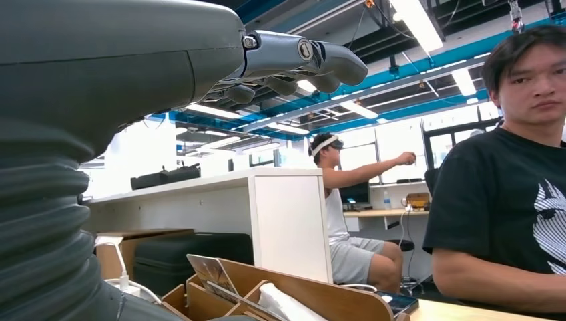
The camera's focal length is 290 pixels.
### What distance separates pixel column 340, row 301 from the camera? [inches]
about 6.3 inches

### From the camera, how far is pixel column 507, row 58? [inches]
about 23.7 inches

### If I'm looking through this camera, how far away is pixel column 543, row 84? [inches]
about 22.2 inches

### how far apart pixel column 543, row 84 and pixel column 507, row 58
[inches]
about 3.4 inches

### Find the distance between pixel column 544, row 65 and the camera. [inches]
about 22.1 inches

